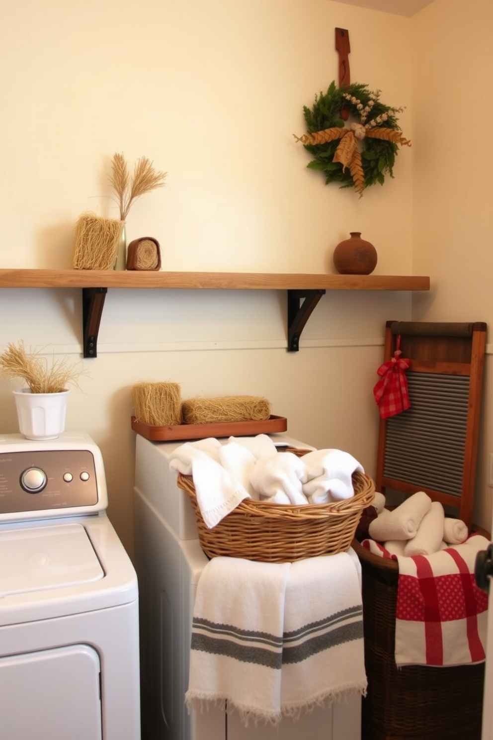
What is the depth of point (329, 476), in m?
1.523
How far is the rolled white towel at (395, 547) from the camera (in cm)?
190.6
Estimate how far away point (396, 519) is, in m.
1.912
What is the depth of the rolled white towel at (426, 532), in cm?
187.8
